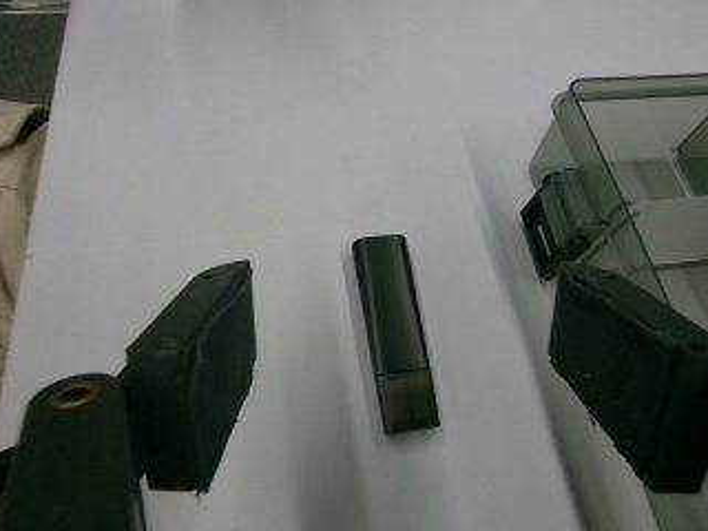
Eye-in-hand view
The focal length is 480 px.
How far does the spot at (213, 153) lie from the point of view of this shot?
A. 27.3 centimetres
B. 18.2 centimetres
B
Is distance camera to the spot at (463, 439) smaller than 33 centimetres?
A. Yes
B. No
A
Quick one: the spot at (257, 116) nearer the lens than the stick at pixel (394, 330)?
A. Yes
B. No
B
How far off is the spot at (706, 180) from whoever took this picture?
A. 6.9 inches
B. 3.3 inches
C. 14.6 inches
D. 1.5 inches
A
